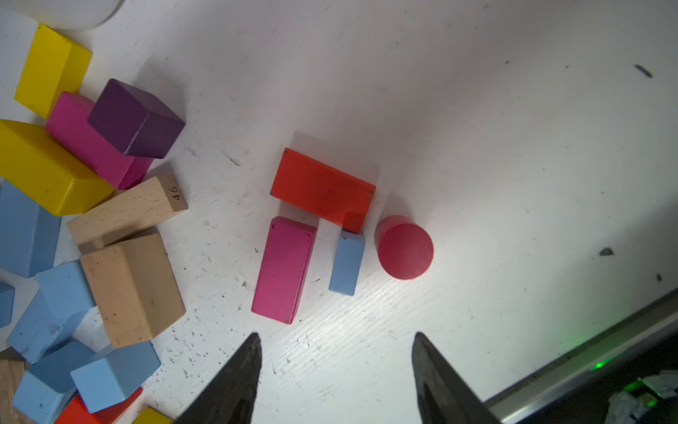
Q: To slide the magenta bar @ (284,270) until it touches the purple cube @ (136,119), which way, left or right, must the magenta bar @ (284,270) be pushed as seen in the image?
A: Left.
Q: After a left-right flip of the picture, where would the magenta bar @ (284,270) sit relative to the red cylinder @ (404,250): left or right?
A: Right.
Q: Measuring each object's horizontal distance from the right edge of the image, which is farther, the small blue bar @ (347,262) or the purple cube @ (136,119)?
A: The purple cube.
